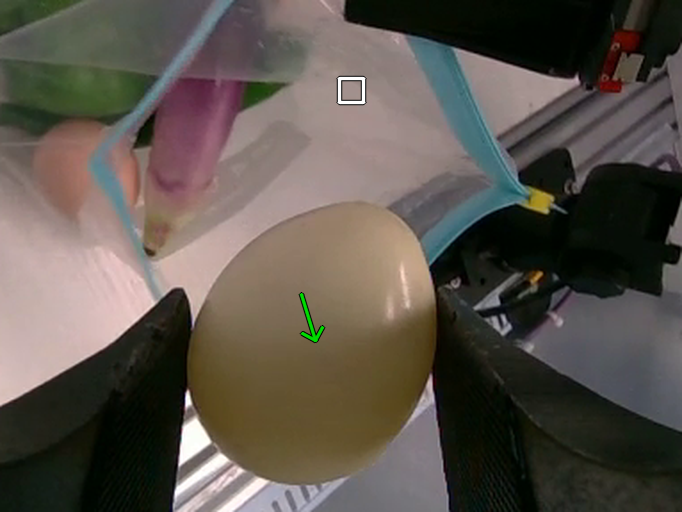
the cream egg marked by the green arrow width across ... 0.048 m.
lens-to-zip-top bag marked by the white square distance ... 0.485 m.
